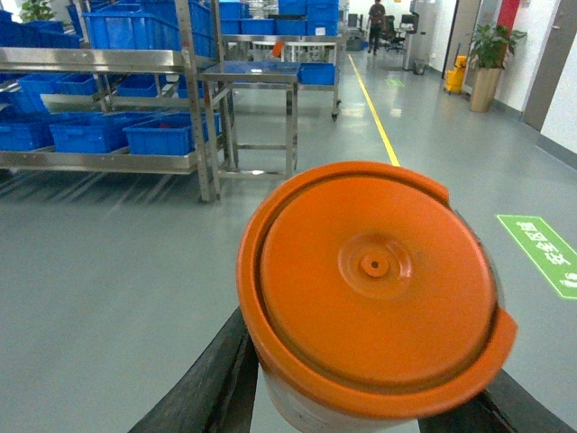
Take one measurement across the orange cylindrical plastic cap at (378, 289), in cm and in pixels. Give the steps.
Actual span ≈ 4.5 cm
Edges: (250, 333), (484, 254)
Span in pixels = √((484 − 250)² + (333 − 254)²) = 247 px
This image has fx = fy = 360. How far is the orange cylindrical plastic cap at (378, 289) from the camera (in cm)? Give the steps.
Depth = focal length × actual span / span in pixels = 360 × 4.5 / 247 = 6.6 cm
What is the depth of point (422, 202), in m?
0.069
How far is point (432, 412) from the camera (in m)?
0.061
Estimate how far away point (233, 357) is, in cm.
6.8
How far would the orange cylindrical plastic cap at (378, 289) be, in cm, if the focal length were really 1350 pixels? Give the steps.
Depth = focal length × actual span / span in pixels = 1350 × 4.5 / 247 = 24.6 cm
